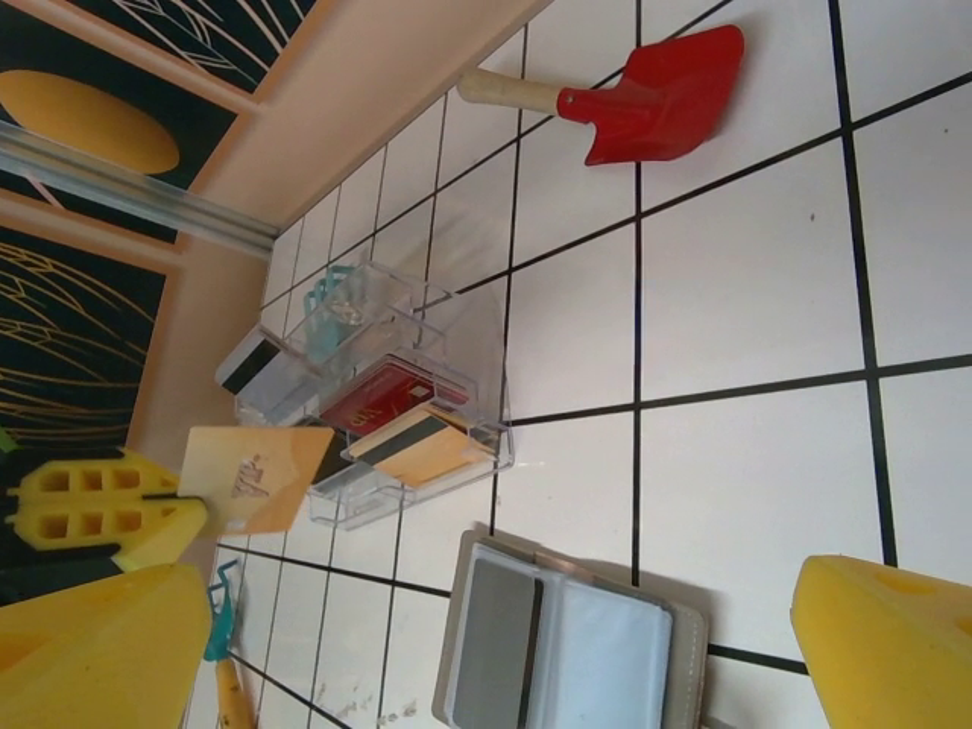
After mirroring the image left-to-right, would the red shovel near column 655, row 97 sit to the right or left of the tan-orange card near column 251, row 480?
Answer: left
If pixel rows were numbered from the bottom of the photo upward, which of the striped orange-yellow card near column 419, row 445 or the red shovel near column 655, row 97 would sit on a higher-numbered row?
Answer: the red shovel
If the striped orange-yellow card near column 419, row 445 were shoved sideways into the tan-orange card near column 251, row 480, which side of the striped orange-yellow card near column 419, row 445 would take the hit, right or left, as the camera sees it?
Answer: left
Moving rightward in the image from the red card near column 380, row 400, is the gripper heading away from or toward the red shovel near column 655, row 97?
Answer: toward
